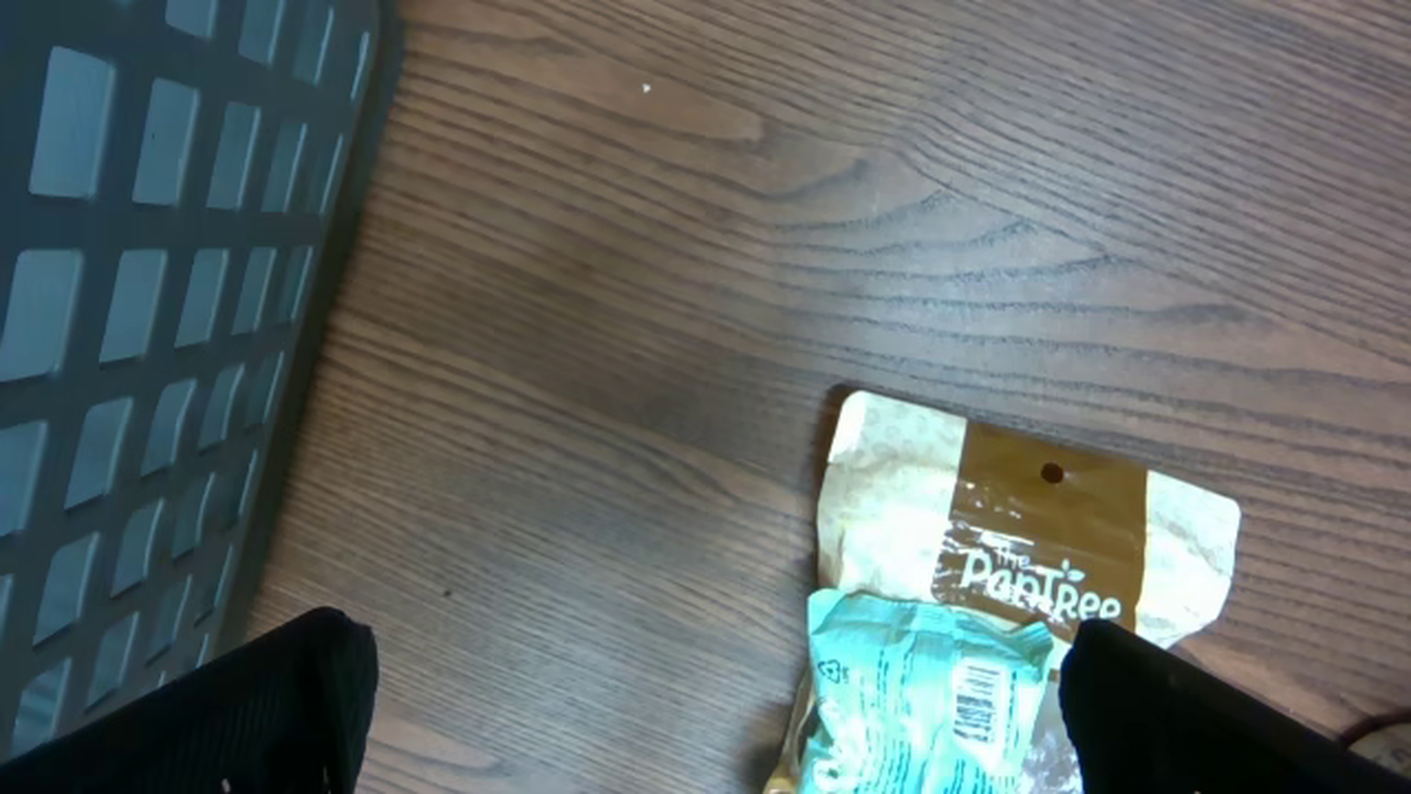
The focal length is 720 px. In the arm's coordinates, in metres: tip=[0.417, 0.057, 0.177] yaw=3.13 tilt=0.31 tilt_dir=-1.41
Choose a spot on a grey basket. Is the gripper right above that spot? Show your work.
Grey basket: at (192, 106)
Going straight down, the gripper lands at: (731, 415)
Gap right in the picture: about -0.113 m
Gap up in the picture: about 0.085 m
Picture right, in the arm's axes = (cos(yaw), sin(yaw)) = (cos(3.13), sin(3.13)) = (-1.000, 0.012)
Picture up, in the arm's axes = (-sin(yaw), cos(yaw)) = (-0.012, -1.000)
Move = gap right * picture right + gap up * picture up = -0.113 * (-1.000, 0.012) + 0.085 * (-0.012, -1.000) = (0.112, -0.086) m
Target = tip + move = (0.417, 0.057) + (0.112, -0.086) = (0.529, -0.029) m
Length of the move = sqrt(0.112^2 + (-0.086)^2) = 0.141 m
Lined up (within 0.02 m)? 0.141 >= 0.02, so no
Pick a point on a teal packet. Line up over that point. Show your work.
Teal packet: at (929, 680)
Going straight down, the gripper lands at: (731, 415)
Gap right in the picture: about 0.068 m
Gap up in the picture: about -0.079 m
Picture right, in the arm's axes = (cos(yaw), sin(yaw)) = (cos(3.13), sin(3.13)) = (-1.000, 0.012)
Picture up, in the arm's axes = (-sin(yaw), cos(yaw)) = (-0.012, -1.000)
Move = gap right * picture right + gap up * picture up = 0.068 * (-1.000, 0.012) + (-0.079) * (-0.012, -1.000) = (-0.067, 0.080) m
Target = tip + move = (0.417, 0.057) + (-0.067, 0.080) = (0.350, 0.137) m
Length of the move = sqrt((-0.067)^2 + 0.080^2) = 0.104 m
Lined up before the move (within 0.02 m)? 0.104 >= 0.02, so no
